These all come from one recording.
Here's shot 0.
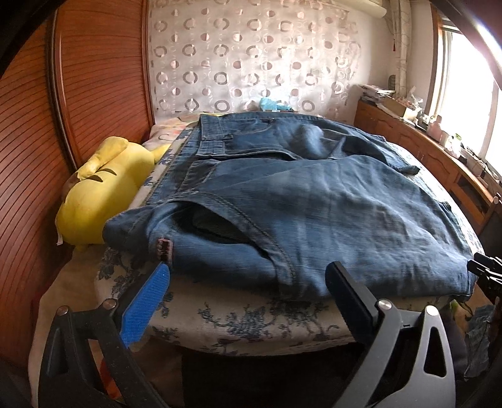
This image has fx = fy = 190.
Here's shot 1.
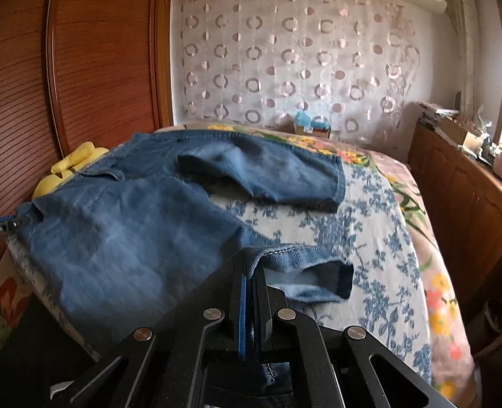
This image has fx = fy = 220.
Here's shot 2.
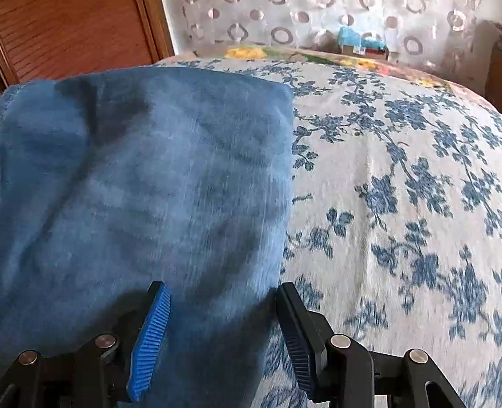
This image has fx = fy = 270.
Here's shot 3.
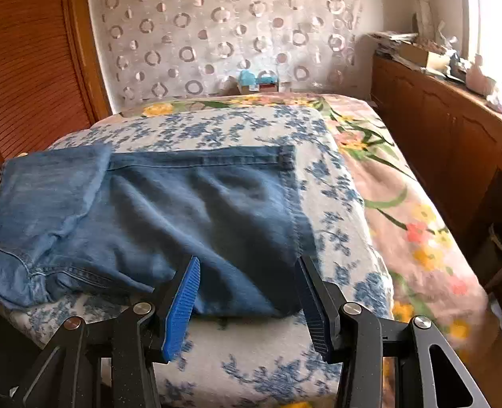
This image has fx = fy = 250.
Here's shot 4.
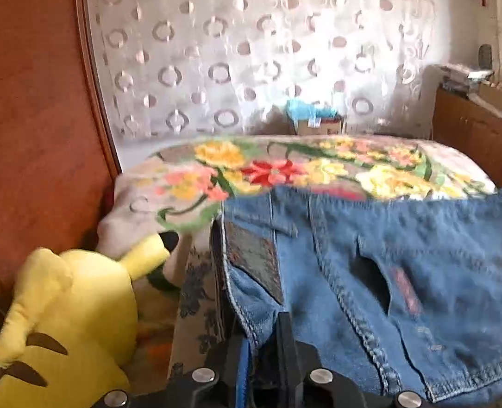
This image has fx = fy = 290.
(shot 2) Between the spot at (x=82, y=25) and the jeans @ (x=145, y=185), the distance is 89cm.
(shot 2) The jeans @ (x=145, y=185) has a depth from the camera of 16cm.
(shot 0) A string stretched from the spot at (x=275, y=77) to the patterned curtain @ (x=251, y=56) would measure 33cm.
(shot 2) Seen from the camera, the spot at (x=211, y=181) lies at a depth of 16cm.
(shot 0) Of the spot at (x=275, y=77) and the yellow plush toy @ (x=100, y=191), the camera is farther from the spot at (x=275, y=77).
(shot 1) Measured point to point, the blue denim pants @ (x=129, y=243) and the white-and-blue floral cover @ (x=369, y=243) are 31cm apart.
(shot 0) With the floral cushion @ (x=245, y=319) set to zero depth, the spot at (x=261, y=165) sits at 8cm.
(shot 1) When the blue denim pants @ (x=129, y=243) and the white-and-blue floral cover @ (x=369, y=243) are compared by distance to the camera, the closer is the blue denim pants.
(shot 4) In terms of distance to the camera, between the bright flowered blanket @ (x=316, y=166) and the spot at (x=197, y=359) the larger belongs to the bright flowered blanket @ (x=316, y=166).
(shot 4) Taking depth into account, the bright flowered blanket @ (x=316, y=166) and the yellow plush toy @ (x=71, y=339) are 90cm apart.
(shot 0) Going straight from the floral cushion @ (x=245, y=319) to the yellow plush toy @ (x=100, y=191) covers 39cm.
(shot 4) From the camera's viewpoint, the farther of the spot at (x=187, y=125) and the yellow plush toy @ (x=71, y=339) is the spot at (x=187, y=125).
